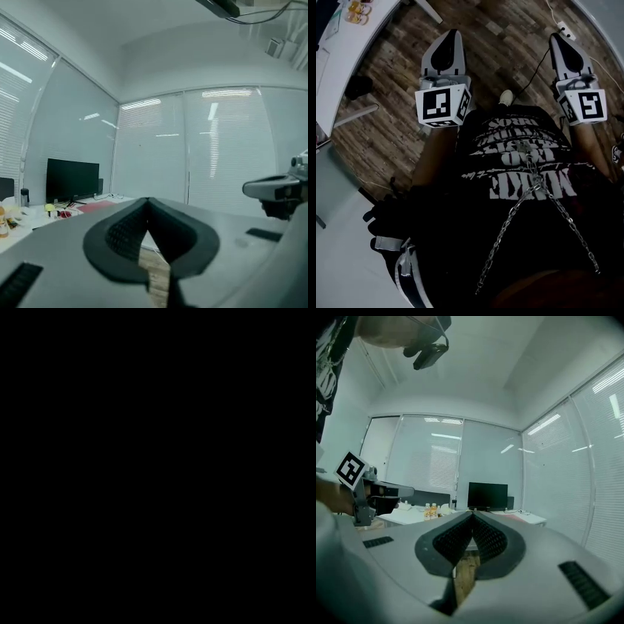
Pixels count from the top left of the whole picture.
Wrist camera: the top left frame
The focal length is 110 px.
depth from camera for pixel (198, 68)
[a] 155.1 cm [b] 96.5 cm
[a] 155.1 cm
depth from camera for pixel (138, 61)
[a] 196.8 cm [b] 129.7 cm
[a] 196.8 cm
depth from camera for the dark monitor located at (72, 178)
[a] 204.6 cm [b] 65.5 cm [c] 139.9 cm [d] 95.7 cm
[d] 95.7 cm
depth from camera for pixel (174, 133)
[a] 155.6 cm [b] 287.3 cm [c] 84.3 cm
[a] 155.6 cm
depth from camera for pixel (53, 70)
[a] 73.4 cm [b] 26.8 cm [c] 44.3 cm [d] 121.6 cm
[a] 73.4 cm
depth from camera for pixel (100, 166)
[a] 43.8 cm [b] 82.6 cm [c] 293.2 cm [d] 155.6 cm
[d] 155.6 cm
